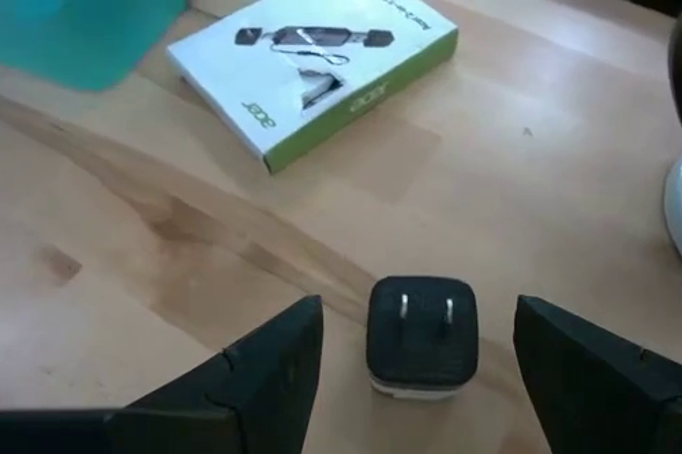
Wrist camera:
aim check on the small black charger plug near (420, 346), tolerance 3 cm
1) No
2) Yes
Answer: 2
